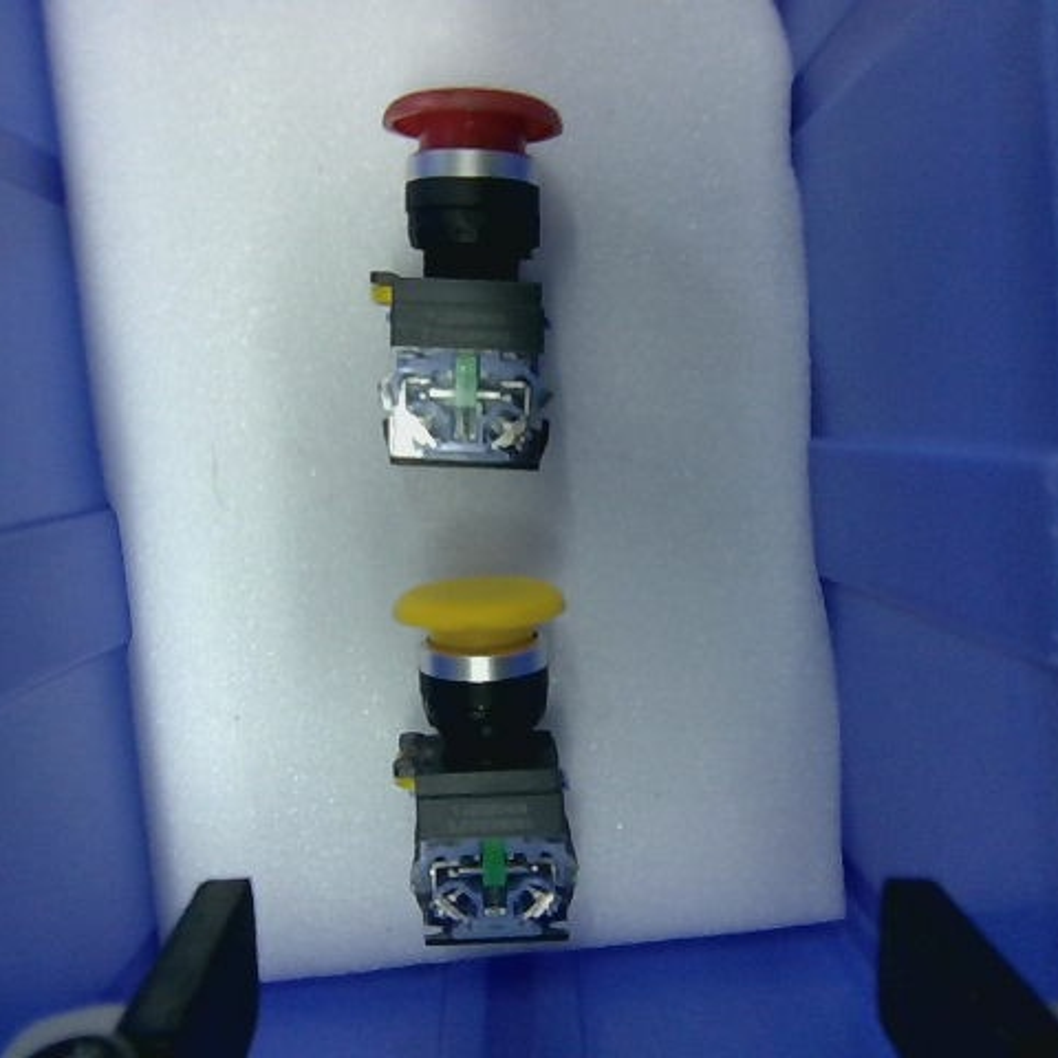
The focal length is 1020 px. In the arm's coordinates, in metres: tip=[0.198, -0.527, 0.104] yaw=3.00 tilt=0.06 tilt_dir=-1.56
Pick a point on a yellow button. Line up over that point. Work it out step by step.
Yellow button: at (474, 616)
Going straight down, the gripper lands at: (559, 781)
Error right in the picture: about -0.018 m
Error up in the picture: about 0.037 m
Picture right, in the arm's axes = (cos(yaw), sin(yaw)) = (cos(3.00), sin(3.00)) = (-0.990, 0.141)
Picture up, in the arm's axes = (-sin(yaw), cos(yaw)) = (-0.141, -0.990)
Move = error right * picture right + error up * picture up = -0.018 * (-0.990, 0.141) + 0.037 * (-0.141, -0.990) = (0.013, -0.039) m
New position = tip + move = (0.198, -0.527) + (0.013, -0.039) = (0.211, -0.566) m
Length of the move = sqrt(0.013^2 + (-0.039)^2) = 0.041 m
Lined up before moving (within 0.02 m)? 0.041 >= 0.02, so no
